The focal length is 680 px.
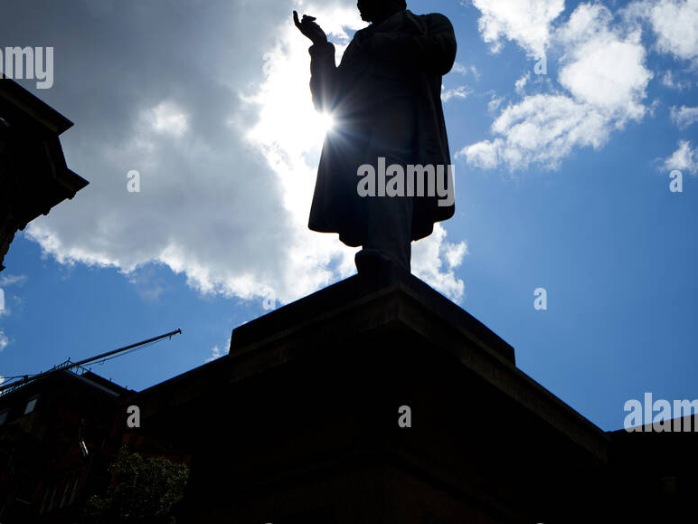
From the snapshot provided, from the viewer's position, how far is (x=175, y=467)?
32.5m

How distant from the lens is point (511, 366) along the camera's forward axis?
3.39m

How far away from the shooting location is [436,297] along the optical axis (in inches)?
143

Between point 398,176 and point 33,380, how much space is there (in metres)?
61.7

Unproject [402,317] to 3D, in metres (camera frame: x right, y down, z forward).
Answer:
(0.23, 0.23, 2.88)

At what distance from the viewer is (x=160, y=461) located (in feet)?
106

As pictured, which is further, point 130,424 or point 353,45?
point 353,45

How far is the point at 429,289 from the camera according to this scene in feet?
12.0

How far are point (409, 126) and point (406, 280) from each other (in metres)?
1.32

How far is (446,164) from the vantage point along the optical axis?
4.51 m

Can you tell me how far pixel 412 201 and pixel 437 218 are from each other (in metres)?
0.49

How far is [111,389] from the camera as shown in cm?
5507

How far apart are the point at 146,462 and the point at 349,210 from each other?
30225 millimetres

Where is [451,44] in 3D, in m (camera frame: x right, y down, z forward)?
(0.70, -1.47, 4.49)

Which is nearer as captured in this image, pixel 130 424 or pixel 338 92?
pixel 130 424

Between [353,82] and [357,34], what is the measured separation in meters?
0.40

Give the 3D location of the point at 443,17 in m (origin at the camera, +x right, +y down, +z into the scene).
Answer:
(0.67, -1.72, 4.67)

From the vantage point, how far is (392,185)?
13.2 feet

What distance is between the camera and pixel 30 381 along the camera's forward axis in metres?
59.6

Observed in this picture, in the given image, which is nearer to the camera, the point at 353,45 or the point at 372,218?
the point at 372,218

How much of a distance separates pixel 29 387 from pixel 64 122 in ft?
125
